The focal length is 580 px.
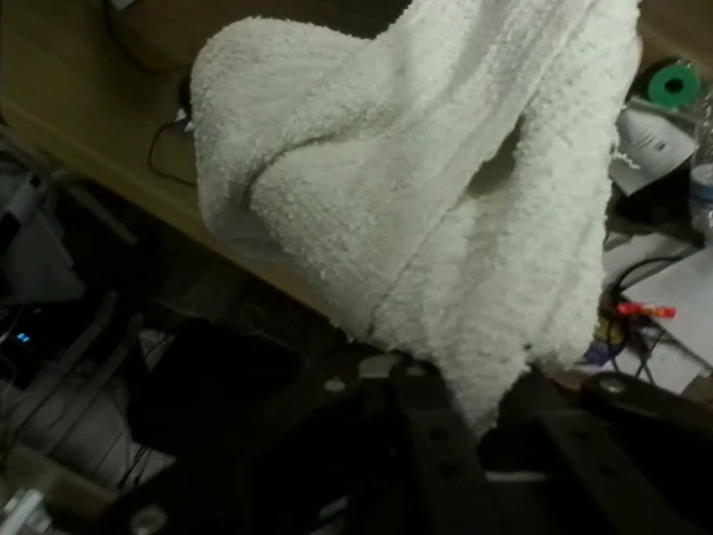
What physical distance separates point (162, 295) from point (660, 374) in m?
1.927

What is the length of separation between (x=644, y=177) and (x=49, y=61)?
878mm

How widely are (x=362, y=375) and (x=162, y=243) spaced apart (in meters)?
2.188

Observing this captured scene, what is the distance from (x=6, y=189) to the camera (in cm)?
142.6

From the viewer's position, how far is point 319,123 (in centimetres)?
15.7

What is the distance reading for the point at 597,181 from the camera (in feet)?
0.479

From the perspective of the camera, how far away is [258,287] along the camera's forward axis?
2.199 m

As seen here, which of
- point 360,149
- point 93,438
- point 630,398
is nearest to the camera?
point 630,398

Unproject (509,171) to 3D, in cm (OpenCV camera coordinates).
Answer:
(3.8, -2.4, 14.5)

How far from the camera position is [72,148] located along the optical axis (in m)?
0.988

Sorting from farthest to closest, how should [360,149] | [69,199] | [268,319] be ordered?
[268,319]
[69,199]
[360,149]

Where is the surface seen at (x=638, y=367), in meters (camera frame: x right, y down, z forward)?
(0.443, 0.158, 0.933)

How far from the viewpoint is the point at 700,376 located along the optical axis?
91.3cm

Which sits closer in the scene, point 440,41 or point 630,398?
point 630,398

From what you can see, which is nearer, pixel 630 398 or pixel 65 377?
pixel 630 398

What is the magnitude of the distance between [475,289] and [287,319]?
2.158 meters

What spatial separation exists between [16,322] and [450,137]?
2416mm

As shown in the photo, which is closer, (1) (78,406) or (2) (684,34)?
(2) (684,34)

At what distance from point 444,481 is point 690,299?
0.851 m

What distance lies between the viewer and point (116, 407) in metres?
2.515

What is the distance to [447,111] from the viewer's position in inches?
6.07

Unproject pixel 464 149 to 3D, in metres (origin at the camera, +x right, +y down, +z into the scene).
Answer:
(0.027, -0.030, 0.147)

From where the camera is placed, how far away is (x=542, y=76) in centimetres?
14.7
